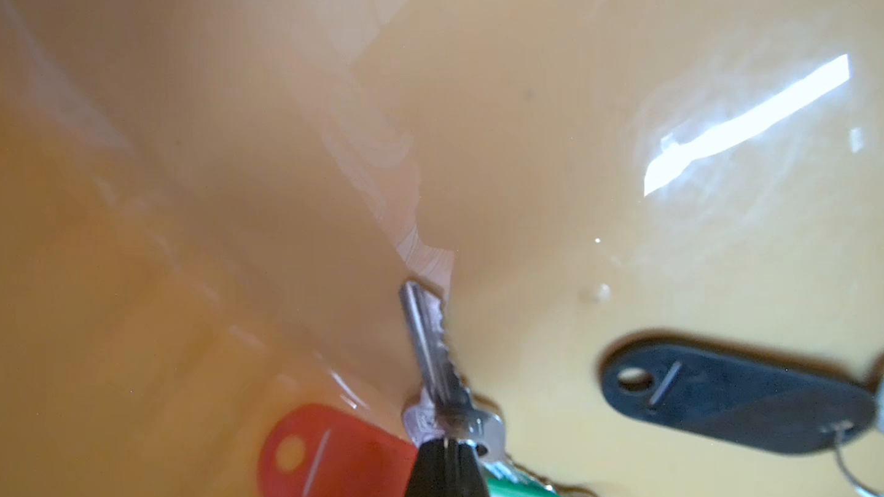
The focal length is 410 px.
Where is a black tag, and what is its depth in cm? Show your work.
Pixel: (707, 392)
Edge pixels: (603, 366), (866, 429)
Size in pixels = sqrt((866 - 603)**2 + (429 - 366)**2) = 270 px
True size ~ 5.0 cm
Distance = focal length * true size / size in pixels = 410 * 5.0 / 270 = 7.6 cm
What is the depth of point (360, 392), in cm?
10.0
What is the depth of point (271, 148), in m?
0.068
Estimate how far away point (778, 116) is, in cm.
5.4
